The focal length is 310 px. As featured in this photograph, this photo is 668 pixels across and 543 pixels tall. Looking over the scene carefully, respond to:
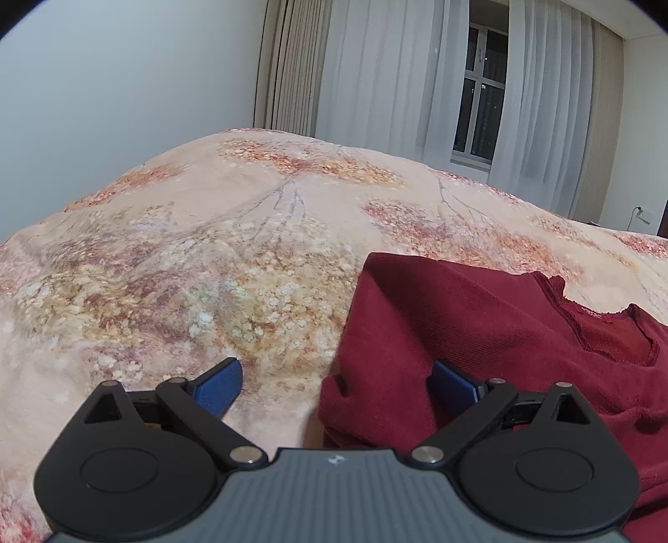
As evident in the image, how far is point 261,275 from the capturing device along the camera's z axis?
0.20 meters

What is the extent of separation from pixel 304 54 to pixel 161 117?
4.604 feet

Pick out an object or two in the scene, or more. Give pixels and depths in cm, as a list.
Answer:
- peach floral cover [209,267]: 18.9 cm

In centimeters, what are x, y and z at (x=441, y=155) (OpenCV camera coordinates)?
(85.1, -110.6, 229.4)

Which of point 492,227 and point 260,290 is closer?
point 260,290

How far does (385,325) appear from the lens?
0.556 feet

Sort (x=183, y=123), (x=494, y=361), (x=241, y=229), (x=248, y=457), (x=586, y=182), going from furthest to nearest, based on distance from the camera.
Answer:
(x=586, y=182) > (x=183, y=123) > (x=241, y=229) > (x=494, y=361) > (x=248, y=457)

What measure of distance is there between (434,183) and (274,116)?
2302mm

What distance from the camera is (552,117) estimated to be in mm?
1881

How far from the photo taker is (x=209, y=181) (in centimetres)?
34.0

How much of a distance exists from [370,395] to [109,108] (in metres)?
1.57

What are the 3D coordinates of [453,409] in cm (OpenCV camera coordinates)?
(4.7, 4.9, 11.4)

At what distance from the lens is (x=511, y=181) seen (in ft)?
7.37

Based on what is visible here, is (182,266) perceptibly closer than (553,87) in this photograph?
Yes

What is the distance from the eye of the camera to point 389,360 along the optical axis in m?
0.14

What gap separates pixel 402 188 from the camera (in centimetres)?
44.4

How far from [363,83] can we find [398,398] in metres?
2.64

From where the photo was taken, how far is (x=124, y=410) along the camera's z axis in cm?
6.8
